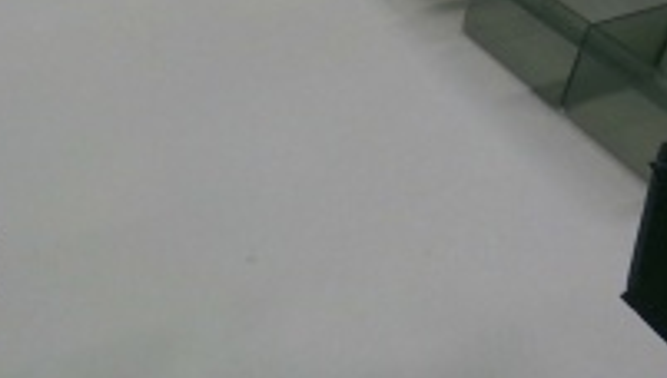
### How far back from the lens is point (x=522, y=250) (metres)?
0.242m

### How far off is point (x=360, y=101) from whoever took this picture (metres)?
0.288m

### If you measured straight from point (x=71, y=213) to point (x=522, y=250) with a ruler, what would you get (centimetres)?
14.8cm

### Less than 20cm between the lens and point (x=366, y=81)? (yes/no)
no

